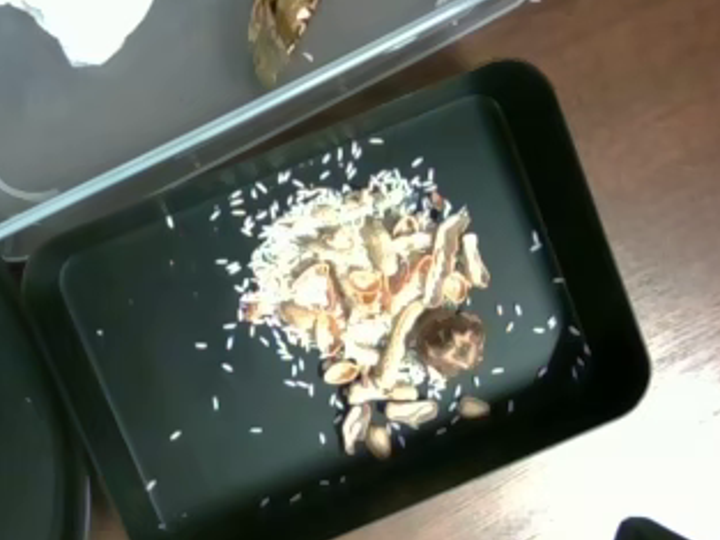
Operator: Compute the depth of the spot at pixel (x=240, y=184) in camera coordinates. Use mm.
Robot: Roughly 384 mm
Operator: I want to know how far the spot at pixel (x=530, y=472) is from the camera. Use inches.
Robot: Roughly 16.8 in
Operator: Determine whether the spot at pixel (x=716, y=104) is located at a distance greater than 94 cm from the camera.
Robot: No
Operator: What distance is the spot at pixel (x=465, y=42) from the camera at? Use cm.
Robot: Roughly 40.8 cm
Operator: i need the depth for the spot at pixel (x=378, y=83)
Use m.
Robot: Roughly 0.398 m
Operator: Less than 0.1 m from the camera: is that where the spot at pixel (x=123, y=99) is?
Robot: No
